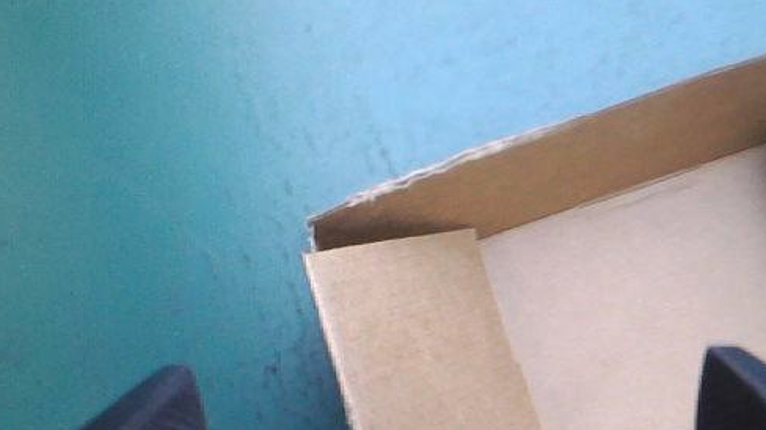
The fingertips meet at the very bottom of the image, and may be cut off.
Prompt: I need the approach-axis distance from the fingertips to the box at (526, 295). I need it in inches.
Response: 8.9

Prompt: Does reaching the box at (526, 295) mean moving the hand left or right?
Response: right

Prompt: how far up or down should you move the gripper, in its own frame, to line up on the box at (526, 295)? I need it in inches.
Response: down: 3.8

